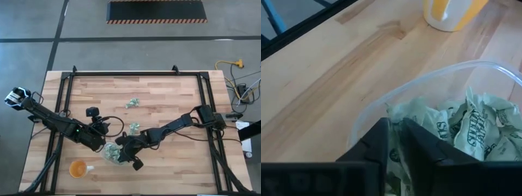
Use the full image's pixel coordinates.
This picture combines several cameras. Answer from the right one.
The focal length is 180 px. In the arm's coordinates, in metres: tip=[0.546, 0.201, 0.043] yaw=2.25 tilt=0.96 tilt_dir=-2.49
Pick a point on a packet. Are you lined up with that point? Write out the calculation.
Packet: pixel (394, 150)
Where the gripper would land if lowered vertically: (392, 151)
Gap right in the picture ≈ -0.003 m
Gap up in the picture ≈ -0.013 m
Picture right, in the arm's axes = (cos(yaw), sin(yaw)) = (cos(2.25), sin(2.25)) = (-0.628, 0.778)
Picture up, in the arm's axes = (-sin(yaw), cos(yaw)) = (-0.778, -0.628)
Move = gap right × picture right + gap up × picture up = -0.003 × (-0.628, 0.778) + (-0.013) × (-0.778, -0.628) = (0.012, 0.006) m
Goal = tip + move = (0.546, 0.201) + (0.012, 0.006) = (0.558, 0.207) m
Distance to move = √(0.012² + 0.006²) = 0.013 m
Lined up (within 0.02 m)? 0.013 < 0.02, so yes
